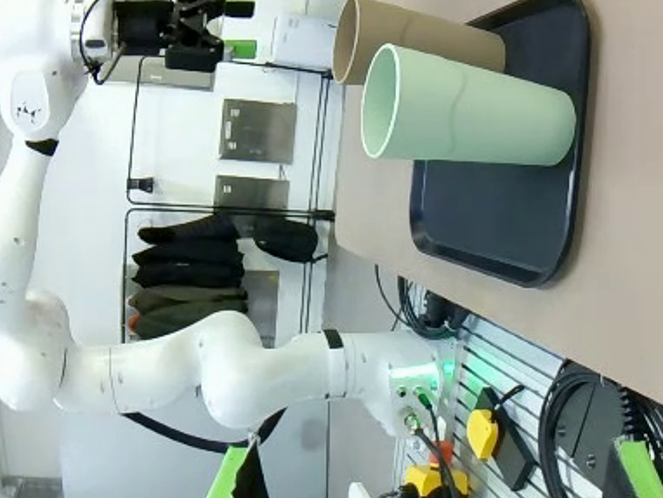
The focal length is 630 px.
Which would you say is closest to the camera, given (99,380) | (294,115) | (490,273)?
(490,273)

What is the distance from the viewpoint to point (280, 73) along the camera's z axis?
4.389 meters

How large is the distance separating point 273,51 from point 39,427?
3.193 metres

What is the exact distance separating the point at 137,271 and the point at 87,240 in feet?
1.637

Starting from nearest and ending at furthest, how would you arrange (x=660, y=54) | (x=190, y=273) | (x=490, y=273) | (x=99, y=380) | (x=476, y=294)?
(x=660, y=54), (x=490, y=273), (x=476, y=294), (x=99, y=380), (x=190, y=273)

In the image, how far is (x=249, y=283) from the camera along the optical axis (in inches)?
176.82

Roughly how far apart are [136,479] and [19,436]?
37.24 inches

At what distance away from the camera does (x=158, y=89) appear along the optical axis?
13.766ft

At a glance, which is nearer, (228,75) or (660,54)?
(660,54)

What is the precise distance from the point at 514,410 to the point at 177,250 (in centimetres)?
348.0

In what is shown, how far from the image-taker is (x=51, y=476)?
425.3 centimetres

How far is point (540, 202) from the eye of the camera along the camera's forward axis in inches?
20.67

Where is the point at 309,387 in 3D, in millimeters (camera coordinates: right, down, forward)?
(-37, 221, 991)

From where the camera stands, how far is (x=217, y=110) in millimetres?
4306

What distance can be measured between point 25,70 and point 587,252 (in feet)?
2.036

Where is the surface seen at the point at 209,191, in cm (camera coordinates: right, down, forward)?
(-85.9, -40.1, 434.6)

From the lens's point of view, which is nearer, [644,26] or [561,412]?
[644,26]

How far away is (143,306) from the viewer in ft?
13.360

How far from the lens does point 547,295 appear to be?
0.507 m

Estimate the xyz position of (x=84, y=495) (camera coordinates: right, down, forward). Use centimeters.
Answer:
(-192.4, 181.5, 428.3)

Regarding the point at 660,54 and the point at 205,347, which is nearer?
the point at 660,54

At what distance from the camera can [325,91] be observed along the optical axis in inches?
176.42

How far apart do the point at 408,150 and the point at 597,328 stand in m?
0.195
